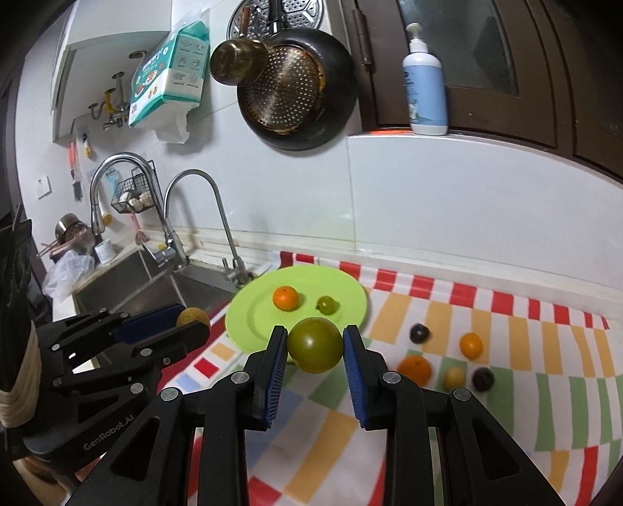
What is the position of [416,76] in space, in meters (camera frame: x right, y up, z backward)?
(0.142, 0.269, -0.233)

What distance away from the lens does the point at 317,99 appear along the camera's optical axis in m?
0.277

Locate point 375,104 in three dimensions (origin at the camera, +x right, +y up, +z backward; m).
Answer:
(0.104, 0.282, -0.336)

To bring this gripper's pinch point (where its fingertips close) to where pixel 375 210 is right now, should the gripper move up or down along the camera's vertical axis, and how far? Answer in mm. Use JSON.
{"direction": "up", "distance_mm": 130}

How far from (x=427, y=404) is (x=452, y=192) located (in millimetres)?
325

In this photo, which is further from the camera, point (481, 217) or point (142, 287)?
point (142, 287)

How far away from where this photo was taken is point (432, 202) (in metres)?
0.323

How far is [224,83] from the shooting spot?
281mm

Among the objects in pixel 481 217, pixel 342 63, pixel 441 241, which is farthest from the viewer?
pixel 441 241

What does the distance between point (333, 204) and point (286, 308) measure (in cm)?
19.4

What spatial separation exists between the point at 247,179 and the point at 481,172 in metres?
0.435

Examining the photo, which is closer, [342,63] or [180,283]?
[342,63]

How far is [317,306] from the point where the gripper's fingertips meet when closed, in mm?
222

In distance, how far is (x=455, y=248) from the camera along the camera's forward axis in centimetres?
33.9

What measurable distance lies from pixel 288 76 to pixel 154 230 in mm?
870

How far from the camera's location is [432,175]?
0.301 m

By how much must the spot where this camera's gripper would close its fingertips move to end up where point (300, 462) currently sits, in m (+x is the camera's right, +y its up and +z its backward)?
(-0.015, -0.152, -0.048)

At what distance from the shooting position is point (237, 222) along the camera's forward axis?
1.820 ft

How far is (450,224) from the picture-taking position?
32.5 cm

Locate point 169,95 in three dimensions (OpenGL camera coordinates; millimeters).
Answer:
(-276, 328, -303)

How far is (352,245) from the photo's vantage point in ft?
1.426

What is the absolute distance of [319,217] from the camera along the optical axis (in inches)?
17.22

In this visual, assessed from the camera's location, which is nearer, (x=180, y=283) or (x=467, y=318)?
(x=467, y=318)

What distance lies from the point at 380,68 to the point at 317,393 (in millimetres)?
496

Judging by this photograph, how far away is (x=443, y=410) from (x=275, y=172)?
0.448m

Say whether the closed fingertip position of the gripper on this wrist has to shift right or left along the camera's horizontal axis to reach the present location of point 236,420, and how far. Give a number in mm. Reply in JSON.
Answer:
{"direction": "left", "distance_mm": 24}

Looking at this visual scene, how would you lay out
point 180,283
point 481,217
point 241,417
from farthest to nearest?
point 180,283 → point 481,217 → point 241,417
